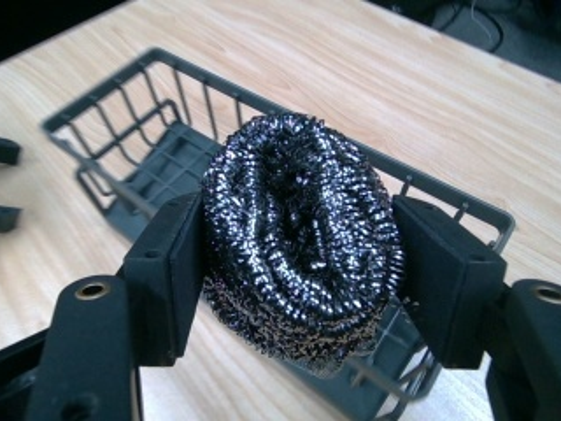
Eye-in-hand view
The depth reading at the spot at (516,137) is 325 mm.
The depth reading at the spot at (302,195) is 91 mm.
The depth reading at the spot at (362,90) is 366 mm.
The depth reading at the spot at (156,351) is 74 mm.
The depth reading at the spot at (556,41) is 1391 mm.
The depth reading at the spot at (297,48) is 408 mm.
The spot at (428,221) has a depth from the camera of 88 mm.
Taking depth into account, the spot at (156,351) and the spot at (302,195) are 46 mm apart.
